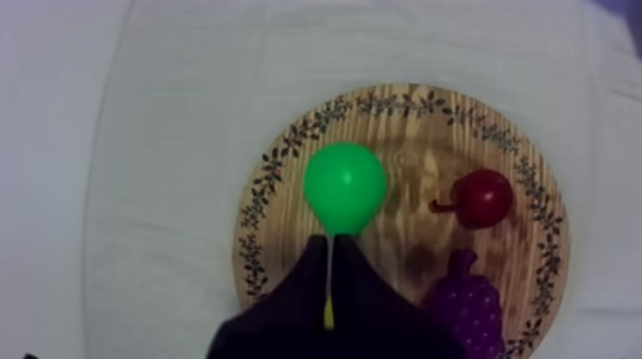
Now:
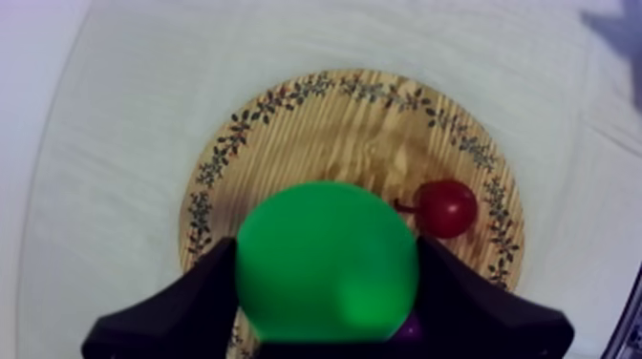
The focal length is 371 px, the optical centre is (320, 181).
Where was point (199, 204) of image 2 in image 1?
[248, 247]
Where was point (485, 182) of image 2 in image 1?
[515, 165]
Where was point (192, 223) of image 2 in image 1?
[246, 267]
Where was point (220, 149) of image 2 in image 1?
[258, 190]
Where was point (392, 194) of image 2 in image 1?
[429, 197]
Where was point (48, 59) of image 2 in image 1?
[74, 140]
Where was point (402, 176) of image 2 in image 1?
[435, 177]
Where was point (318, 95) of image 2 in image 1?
[339, 120]
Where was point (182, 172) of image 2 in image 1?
[227, 220]
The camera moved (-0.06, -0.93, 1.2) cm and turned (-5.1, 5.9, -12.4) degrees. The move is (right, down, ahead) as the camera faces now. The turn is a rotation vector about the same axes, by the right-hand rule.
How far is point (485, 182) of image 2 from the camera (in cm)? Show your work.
Same point in image 1: (515, 165)
Lens distortion: too large to triangulate
Depth ≈ 31.8 cm
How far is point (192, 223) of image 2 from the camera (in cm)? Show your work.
Same point in image 1: (246, 267)
Lens distortion: too large to triangulate
Depth ≈ 33.7 cm
